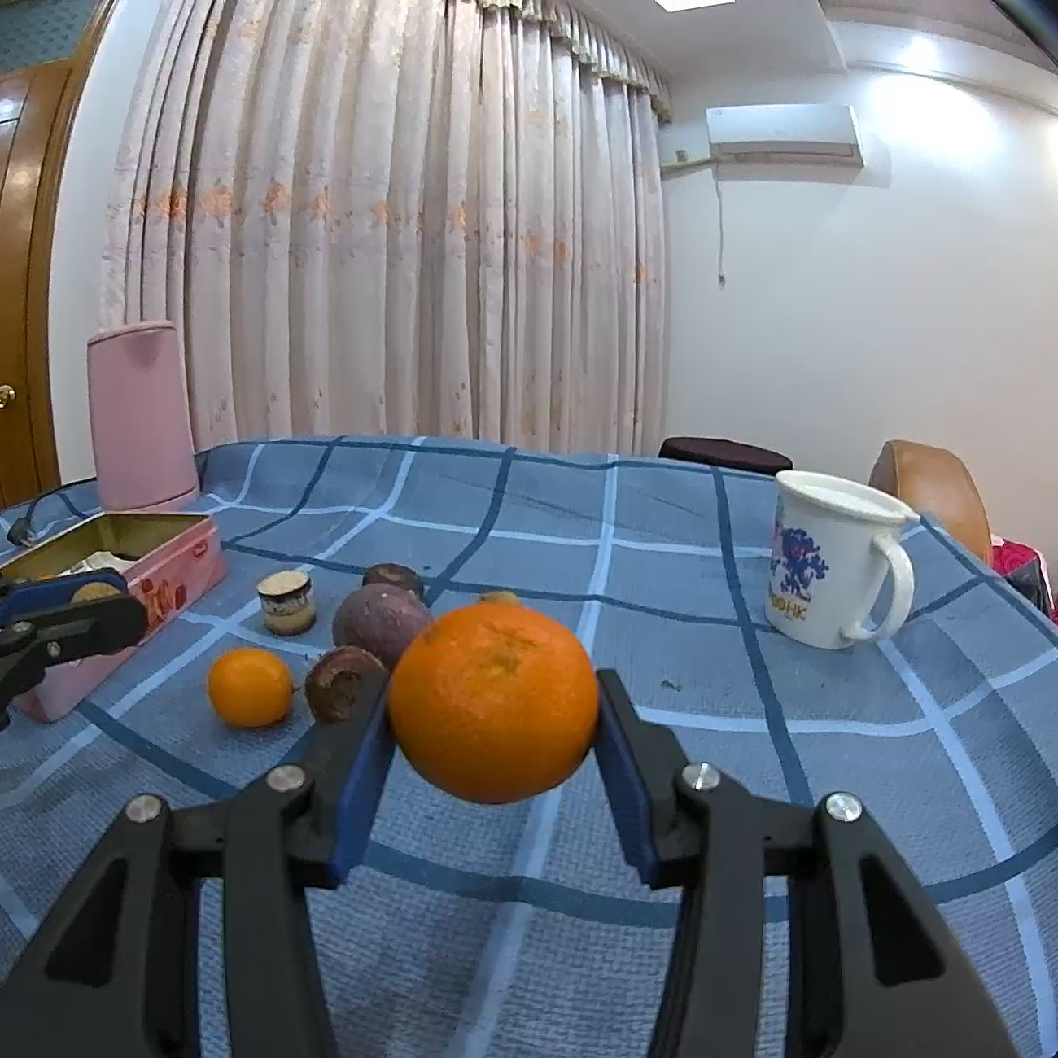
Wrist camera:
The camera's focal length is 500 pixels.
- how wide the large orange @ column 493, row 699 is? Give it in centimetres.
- 4.3 centimeters
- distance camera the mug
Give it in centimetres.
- 23.6 centimeters
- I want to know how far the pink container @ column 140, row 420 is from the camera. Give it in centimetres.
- 44.6 centimeters
